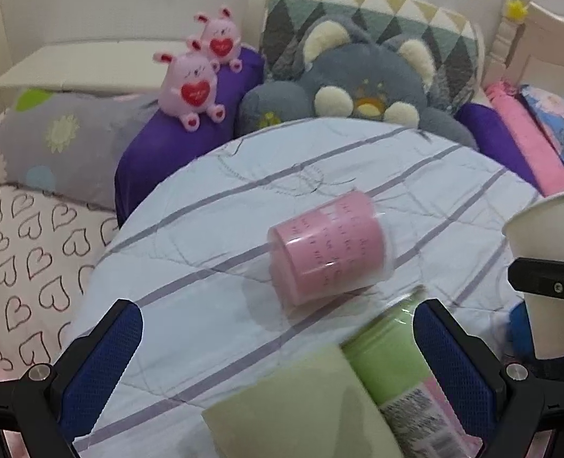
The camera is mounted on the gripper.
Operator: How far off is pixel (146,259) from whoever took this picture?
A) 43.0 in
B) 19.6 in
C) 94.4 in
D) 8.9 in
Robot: D)
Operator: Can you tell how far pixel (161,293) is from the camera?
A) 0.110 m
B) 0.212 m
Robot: B)
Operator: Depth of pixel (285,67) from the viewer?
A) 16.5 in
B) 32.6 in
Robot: B)
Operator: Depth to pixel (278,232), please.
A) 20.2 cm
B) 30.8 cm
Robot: A)
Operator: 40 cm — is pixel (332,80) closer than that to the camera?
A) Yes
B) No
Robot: B)
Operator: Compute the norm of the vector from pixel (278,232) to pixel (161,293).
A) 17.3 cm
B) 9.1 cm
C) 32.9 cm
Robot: B)
